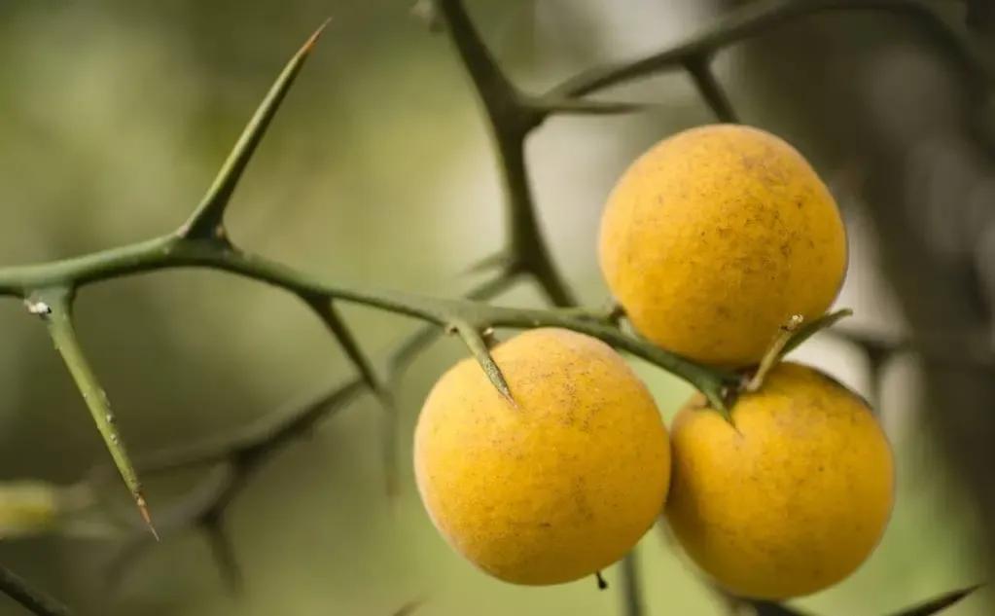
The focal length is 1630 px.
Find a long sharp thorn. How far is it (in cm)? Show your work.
Location: (89, 390)
Endpoints: (48, 291), (158, 537)
Size in the image = sqrt((158 - 48)^2 + (537 - 291)^2) = 269 px
Real size ≈ 4.0 cm
Depth = focal length * real size / size in the image = 1630 * 4.0 / 269 = 24.2 cm
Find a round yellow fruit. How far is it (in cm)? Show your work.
Location: (543, 459)
Endpoints: (427, 508), (657, 412)
Size in the image = sqrt((657 - 427)^2 + (508 - 412)^2) = 249 px
Real size ≈ 3.9 cm
Depth = focal length * real size / size in the image = 1630 * 3.9 / 249 = 25.5 cm
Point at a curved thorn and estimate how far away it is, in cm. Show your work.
Location: (244, 150)
Endpoints: (194, 235), (330, 18)
Size in the image = sqrt((330 - 194)^2 + (235 - 18)^2) = 256 px
Real size ≈ 4.0 cm
Depth = focal length * real size / size in the image = 1630 * 4.0 / 256 = 25.5 cm
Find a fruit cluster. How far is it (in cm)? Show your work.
Location: (609, 431)
Endpoints: (517, 582), (832, 200)
Size in the image = sqrt((832 - 517)^2 + (582 - 200)^2) = 495 px
Real size ≈ 8.1 cm
Depth = focal length * real size / size in the image = 1630 * 8.1 / 495 = 26.7 cm
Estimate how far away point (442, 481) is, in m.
0.26
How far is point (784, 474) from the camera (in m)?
0.26
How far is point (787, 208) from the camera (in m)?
0.27
